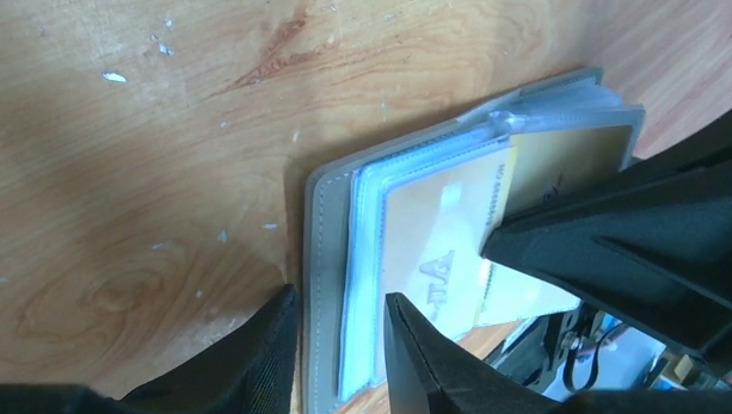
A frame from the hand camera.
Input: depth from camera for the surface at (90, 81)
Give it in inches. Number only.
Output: 3.6
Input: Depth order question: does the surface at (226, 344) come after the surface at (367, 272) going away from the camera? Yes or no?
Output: no
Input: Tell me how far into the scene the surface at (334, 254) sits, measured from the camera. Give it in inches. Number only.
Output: 5.8
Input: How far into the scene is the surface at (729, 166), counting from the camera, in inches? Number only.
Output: 6.3
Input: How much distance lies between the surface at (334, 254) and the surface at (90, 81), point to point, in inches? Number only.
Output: 3.1
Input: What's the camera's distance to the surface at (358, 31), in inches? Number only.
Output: 5.1
